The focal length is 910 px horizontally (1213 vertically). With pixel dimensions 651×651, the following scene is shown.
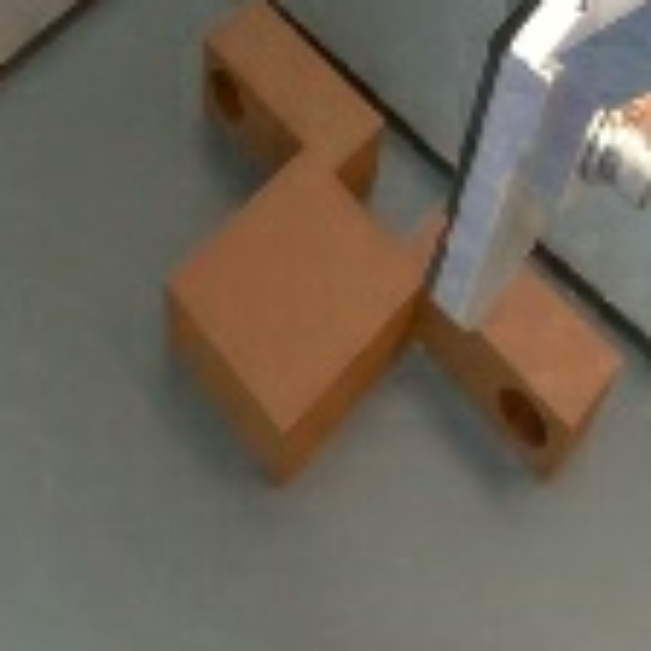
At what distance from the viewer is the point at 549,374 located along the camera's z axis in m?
0.31

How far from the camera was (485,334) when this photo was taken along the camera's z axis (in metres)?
0.32

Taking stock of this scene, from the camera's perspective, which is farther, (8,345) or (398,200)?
(398,200)

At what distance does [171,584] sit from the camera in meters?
0.30

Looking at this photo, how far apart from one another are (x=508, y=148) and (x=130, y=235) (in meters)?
0.25

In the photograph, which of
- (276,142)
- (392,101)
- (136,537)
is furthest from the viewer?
(392,101)

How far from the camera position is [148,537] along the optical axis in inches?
11.92

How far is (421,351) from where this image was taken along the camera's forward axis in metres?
0.35

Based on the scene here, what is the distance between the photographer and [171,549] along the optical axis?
30.2 centimetres

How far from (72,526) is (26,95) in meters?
0.15

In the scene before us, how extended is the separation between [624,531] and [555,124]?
0.23 meters

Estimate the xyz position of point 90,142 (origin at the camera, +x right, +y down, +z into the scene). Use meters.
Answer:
(-0.099, -0.058, 0.370)

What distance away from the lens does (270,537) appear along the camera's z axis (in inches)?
12.15

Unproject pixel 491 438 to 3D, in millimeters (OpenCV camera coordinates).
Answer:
(57, 29, 335)

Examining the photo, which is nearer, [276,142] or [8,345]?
[8,345]

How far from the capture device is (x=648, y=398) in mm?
350

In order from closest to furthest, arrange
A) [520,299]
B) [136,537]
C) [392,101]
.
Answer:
[136,537] < [520,299] < [392,101]

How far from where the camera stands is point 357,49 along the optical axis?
393mm

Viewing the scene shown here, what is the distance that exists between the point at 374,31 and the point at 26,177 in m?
0.15

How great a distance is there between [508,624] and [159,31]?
23.6cm

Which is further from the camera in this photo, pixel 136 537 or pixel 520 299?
pixel 520 299

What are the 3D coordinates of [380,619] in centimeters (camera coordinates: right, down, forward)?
(1.7, 7.0, 30.2)

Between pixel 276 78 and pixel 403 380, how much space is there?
0.10 metres
